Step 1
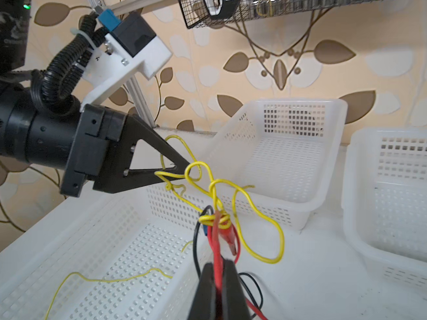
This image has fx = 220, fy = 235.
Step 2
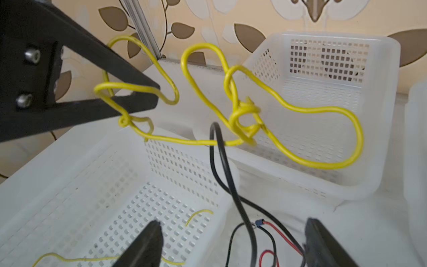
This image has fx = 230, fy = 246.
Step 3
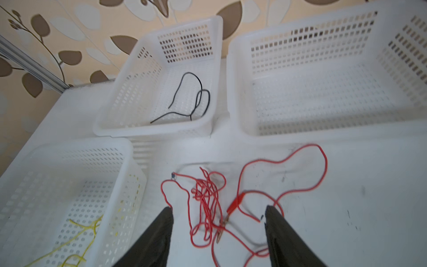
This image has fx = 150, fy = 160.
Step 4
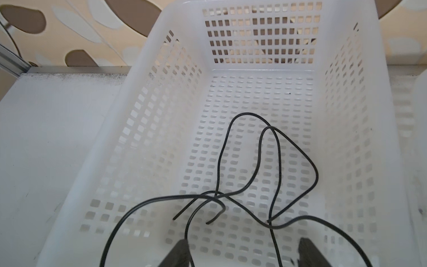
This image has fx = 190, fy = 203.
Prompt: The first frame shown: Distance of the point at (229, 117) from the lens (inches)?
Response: 29.0

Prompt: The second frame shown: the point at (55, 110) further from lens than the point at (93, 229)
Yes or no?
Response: no

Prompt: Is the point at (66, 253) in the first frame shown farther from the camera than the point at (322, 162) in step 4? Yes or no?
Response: yes

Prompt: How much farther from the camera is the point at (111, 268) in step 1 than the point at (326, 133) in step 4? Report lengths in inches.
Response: 9.2

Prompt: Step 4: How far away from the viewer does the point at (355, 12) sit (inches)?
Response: 7.6

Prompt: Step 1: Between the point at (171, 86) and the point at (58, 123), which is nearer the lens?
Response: point at (58, 123)

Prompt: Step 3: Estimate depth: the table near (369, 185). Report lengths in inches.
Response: 9.3

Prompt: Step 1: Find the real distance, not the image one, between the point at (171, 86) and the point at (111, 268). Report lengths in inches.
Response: 22.6

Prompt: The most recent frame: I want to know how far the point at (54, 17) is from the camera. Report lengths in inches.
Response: 15.9

